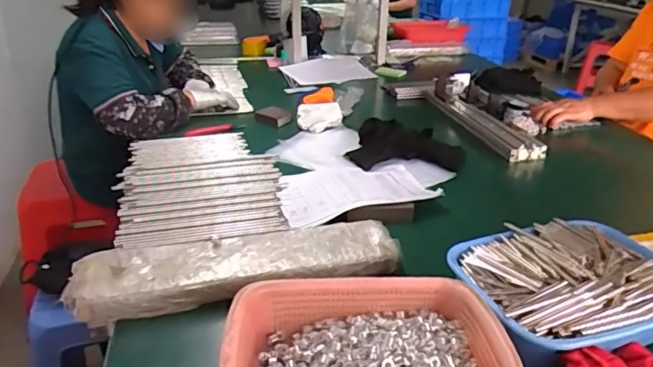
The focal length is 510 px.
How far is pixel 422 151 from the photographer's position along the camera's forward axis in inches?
42.78

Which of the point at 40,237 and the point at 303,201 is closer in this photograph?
the point at 303,201

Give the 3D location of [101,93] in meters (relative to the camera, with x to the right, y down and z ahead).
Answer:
(-0.501, -0.200, 1.125)

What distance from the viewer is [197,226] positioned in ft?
2.51

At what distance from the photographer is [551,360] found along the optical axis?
0.55 meters

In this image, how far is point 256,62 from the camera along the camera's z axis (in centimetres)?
180.1

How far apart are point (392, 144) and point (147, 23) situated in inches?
28.37

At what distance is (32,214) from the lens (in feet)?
4.68

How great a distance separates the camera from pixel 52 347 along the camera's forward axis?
1.05 meters

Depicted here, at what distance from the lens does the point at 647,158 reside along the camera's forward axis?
1224mm

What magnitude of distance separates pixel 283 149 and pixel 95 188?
1.904ft

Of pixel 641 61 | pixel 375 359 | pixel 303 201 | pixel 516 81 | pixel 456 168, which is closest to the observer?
pixel 375 359

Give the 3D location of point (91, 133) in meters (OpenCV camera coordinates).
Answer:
(-0.586, -0.124, 1.265)

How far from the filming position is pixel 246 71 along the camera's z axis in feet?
5.60

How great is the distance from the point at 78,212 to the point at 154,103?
48.6 centimetres

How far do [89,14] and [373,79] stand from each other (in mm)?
865

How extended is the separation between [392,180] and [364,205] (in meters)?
0.16

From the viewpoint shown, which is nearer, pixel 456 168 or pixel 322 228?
pixel 322 228

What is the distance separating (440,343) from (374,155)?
54.4 centimetres

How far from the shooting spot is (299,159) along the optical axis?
1091mm

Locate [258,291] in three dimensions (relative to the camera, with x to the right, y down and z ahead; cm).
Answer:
(-8.0, 12.7, 60.6)

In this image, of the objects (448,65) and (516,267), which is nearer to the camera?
(516,267)

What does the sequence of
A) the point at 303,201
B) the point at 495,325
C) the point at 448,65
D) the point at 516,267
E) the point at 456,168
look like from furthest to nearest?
the point at 448,65
the point at 456,168
the point at 303,201
the point at 516,267
the point at 495,325
